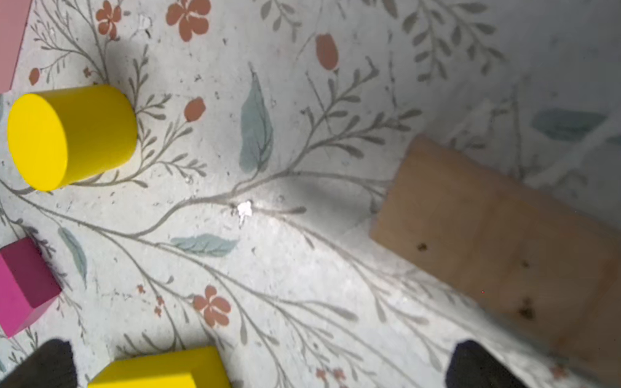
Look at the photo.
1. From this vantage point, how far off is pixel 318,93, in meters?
0.116 m.
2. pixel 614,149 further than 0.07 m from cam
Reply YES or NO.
YES.
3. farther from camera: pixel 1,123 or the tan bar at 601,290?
Pixel 1,123.
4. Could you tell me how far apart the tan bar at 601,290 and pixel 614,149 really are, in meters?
0.028 m.
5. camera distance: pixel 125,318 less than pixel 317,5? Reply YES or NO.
NO.
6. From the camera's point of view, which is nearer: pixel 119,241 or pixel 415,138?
Pixel 415,138.
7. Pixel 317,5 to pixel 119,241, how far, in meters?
0.117 m.
